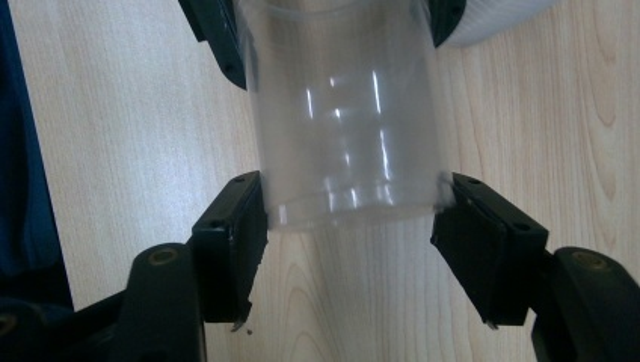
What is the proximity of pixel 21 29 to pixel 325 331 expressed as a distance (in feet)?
0.779

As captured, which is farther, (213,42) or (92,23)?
(92,23)

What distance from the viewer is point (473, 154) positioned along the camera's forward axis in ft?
0.686

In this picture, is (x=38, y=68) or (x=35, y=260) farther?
(x=35, y=260)

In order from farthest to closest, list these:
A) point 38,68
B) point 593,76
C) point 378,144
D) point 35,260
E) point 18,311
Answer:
point 35,260
point 593,76
point 38,68
point 378,144
point 18,311

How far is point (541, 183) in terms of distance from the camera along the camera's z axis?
218mm

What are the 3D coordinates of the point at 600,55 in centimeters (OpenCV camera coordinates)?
(18.4, -8.3, 21.4)

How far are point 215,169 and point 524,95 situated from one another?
199 millimetres

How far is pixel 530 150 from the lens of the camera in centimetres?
21.4

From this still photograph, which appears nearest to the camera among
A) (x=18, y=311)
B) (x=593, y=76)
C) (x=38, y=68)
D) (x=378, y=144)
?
(x=18, y=311)

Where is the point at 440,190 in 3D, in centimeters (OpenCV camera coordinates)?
(3.0, 0.3, 8.3)

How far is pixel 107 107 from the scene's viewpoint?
0.583 ft

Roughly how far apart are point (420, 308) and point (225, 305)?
17.5cm

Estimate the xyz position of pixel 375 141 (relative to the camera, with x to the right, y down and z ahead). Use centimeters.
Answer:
(1.4, -1.0, 8.2)

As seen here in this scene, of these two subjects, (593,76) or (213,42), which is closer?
(213,42)

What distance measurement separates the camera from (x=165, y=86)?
18.0 cm

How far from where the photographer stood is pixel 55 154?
177 millimetres

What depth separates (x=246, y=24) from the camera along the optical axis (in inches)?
3.29

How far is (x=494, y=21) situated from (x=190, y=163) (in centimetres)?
17.8

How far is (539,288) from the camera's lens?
6.8 cm

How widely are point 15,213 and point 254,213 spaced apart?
263mm

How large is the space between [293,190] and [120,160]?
0.145m

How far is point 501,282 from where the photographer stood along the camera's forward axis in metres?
0.072
